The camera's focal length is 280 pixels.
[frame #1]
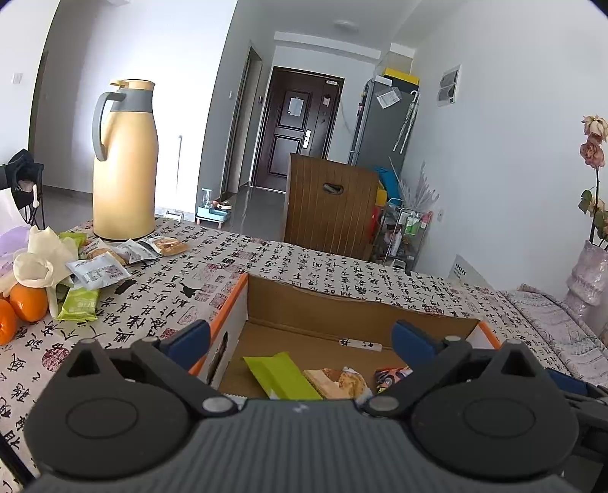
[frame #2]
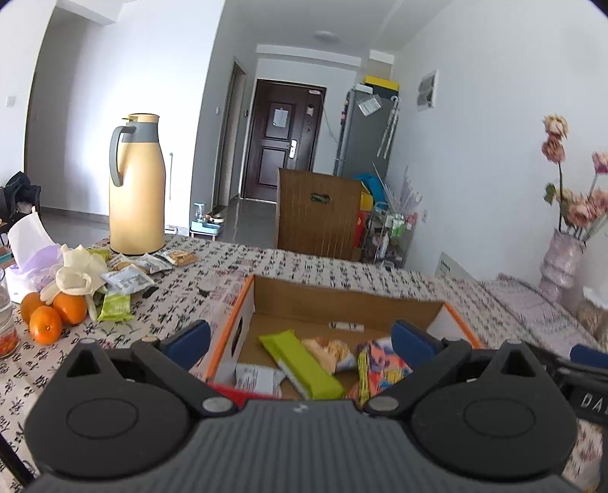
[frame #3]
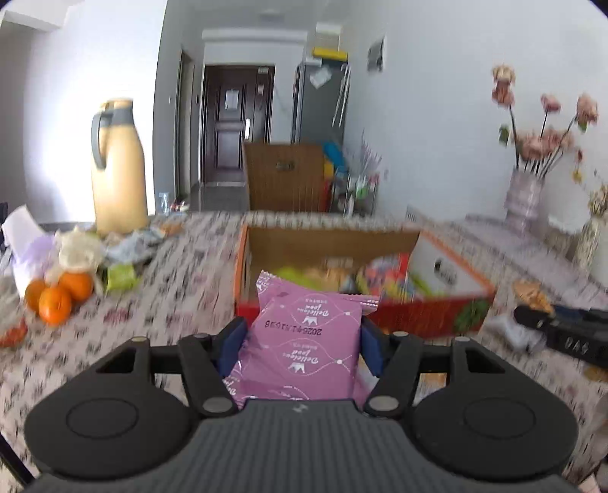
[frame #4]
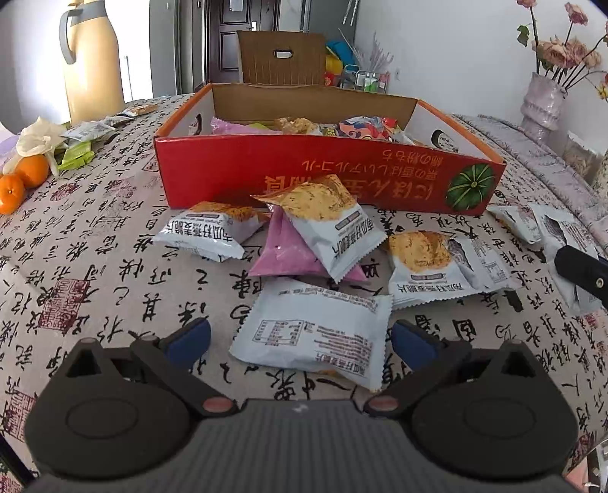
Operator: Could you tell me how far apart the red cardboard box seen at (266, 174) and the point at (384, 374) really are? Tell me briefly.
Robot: Looks like 16.8 cm.
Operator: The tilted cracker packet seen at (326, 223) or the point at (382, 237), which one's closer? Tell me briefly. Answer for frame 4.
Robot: Closer: the tilted cracker packet seen at (326, 223)
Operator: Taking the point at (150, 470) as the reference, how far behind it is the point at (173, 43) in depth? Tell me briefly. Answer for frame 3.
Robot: Looks like 224.2 cm.
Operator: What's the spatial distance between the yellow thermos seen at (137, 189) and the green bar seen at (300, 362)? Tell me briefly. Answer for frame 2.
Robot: I get 48.1 cm.
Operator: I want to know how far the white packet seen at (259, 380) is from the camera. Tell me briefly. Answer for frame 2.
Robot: Close to 30.5 cm.
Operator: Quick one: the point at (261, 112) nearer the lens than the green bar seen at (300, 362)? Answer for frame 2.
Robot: no
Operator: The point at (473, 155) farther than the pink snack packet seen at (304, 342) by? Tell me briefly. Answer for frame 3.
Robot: Something like 97.7 cm.
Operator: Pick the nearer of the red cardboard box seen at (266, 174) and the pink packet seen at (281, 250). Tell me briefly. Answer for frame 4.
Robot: The pink packet, I think.
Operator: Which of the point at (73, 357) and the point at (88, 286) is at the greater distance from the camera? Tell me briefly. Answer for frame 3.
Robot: That would be the point at (88, 286).
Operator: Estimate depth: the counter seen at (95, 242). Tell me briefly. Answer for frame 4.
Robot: I'd estimate 19.9 cm.
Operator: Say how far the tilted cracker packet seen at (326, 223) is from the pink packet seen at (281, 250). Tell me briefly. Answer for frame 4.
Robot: 3.4 cm
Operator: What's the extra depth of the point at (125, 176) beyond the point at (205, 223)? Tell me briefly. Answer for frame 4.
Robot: That's about 10.7 cm.
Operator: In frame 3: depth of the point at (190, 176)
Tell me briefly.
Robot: Approximately 404.2 cm.
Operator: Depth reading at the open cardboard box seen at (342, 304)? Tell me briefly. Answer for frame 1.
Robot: Roughly 33.9 cm from the viewpoint.
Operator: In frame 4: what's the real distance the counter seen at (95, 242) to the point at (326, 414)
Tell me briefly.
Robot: 23.7 cm
